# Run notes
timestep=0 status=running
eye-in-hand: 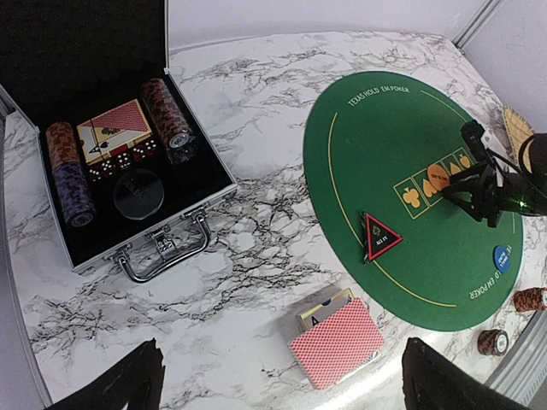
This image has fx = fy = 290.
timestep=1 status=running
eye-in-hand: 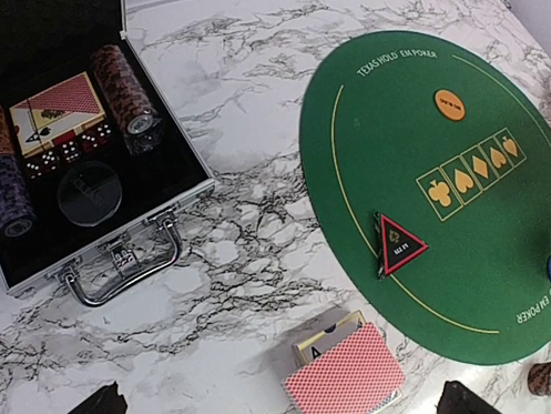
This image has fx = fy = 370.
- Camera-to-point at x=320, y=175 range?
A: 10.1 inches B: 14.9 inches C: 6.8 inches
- B
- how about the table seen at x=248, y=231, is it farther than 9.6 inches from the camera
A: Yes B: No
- A
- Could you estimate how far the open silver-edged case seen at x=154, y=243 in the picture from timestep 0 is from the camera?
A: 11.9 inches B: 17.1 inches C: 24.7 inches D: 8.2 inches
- A
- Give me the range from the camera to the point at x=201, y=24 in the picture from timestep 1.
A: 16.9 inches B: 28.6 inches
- A
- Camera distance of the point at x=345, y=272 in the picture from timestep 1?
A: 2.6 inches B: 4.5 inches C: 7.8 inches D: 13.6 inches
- D
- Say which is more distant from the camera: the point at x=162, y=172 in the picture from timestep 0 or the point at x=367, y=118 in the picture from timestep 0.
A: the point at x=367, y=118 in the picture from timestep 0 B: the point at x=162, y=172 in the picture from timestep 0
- A
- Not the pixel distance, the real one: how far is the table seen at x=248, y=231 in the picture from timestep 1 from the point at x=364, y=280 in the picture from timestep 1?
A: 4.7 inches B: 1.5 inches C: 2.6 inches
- A
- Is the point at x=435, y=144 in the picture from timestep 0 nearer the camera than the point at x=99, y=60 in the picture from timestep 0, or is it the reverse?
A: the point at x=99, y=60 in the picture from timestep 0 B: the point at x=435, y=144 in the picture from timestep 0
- A
